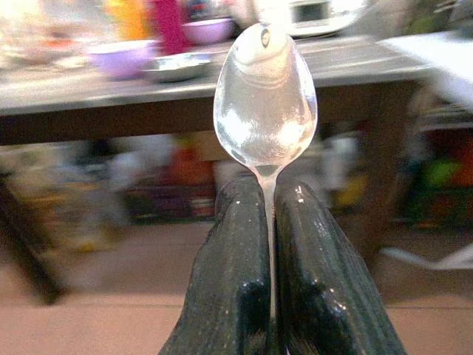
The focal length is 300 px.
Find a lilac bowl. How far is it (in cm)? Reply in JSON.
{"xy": [209, 31], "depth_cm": 91.2}
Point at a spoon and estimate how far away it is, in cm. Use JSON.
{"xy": [264, 103], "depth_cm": 11.7}
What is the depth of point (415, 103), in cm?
53.0
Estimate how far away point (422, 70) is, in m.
0.483
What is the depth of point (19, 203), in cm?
89.8
